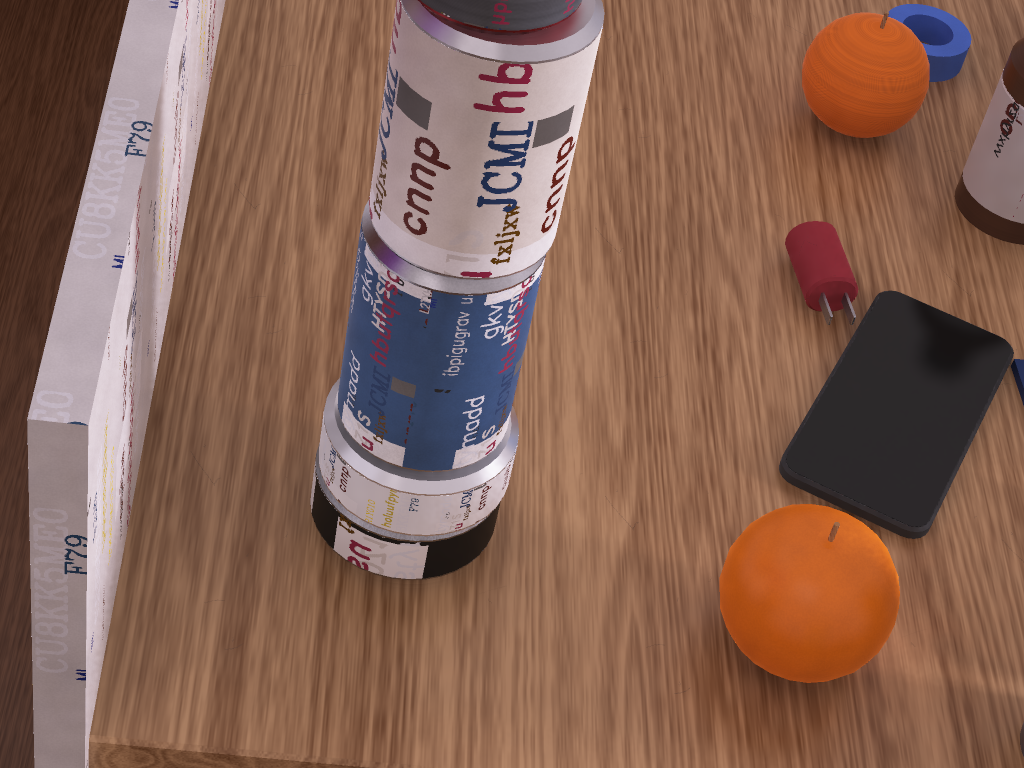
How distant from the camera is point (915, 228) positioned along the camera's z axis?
3.693 feet

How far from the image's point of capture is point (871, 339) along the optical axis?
1041 millimetres

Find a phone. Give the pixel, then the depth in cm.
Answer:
(897,414), 100.4 cm

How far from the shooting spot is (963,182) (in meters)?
1.139

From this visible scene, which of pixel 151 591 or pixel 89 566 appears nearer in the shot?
pixel 89 566

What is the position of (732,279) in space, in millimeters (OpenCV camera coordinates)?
(117, -56, 1070)

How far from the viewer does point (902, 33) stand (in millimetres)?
1142

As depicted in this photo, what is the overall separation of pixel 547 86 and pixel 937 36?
24.24 inches

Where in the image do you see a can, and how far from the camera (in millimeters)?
[478, 140], 714 millimeters

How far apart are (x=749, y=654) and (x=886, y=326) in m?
0.255

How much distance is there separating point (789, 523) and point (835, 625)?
49mm

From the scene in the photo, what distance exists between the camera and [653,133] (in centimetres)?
115.0

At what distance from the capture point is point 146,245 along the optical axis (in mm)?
815

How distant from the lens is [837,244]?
3.501ft

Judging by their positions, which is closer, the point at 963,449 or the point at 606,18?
the point at 963,449

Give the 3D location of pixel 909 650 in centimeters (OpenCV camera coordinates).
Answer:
(18.0, 12.0, 90.8)

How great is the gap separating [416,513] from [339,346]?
16.4cm

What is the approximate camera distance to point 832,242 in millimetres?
1066

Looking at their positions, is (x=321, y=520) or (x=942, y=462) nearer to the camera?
(x=321, y=520)
